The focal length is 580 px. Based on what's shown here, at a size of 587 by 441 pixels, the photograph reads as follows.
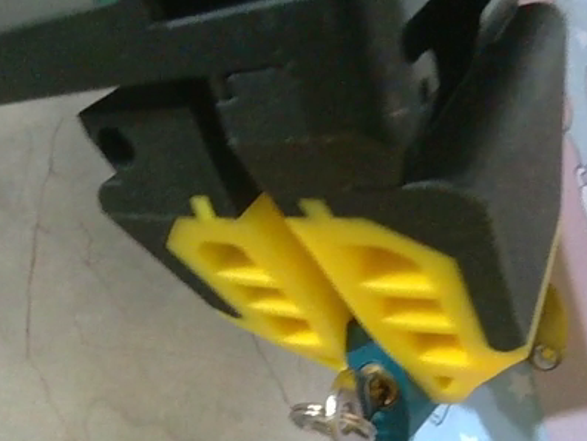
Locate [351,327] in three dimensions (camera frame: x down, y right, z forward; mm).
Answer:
(19, 10, 101)

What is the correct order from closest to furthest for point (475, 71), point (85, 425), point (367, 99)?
point (367, 99) < point (475, 71) < point (85, 425)

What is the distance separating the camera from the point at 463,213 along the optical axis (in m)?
0.060

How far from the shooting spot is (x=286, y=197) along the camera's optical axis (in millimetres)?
66

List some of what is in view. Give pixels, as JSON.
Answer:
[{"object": "small key", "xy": [334, 421]}]

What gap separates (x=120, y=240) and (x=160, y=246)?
0.062m

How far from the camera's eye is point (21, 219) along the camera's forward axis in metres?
0.136

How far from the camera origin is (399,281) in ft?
0.242

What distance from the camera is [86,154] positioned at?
0.150 metres

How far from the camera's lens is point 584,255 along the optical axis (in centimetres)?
12.2

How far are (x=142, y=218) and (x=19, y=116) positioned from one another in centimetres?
7.8

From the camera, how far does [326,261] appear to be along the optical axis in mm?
74

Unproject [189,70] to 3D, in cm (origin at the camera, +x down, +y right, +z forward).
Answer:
(-1.5, -1.0, 5.8)

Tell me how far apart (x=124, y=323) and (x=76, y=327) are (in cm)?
1.2

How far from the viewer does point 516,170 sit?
66 mm

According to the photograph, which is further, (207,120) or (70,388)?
(70,388)

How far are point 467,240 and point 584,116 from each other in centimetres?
9.7

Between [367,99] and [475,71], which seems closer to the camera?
[367,99]
